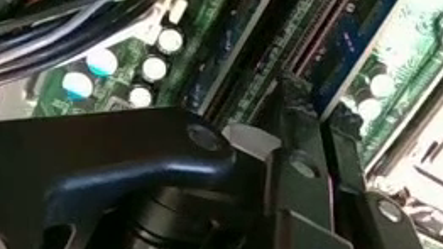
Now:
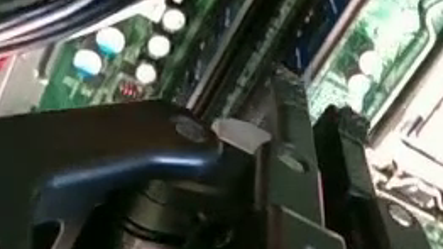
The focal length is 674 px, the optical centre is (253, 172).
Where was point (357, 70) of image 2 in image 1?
[368, 93]
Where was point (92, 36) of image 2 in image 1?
[79, 61]
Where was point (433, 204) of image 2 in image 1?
out of view
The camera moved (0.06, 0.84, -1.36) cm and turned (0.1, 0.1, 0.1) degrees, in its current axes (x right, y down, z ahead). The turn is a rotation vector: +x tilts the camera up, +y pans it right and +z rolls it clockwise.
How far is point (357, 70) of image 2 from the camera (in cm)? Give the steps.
In image 1: (368, 93)
Lens distortion: small
With the camera's turn undone = (368, 93) rotated by (-0.1, -0.1, -0.1) degrees = (367, 94)
Parallax in y = 94 - 70 = 24 px
Pixels from centre = 94 - 172 = -78 px
Depth = (focal length * move down - pixels from centre * move ahead) / parallax = (674 * 0.84 - (-78) * (-1.36)) / 24 = (566.16 - 106.08) / 24 = 460.08 / 24 = 19.2 cm
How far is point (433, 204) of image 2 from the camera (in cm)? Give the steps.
In image 1: out of view, so can't triangulate
Depth by eye ~ 21.9 cm
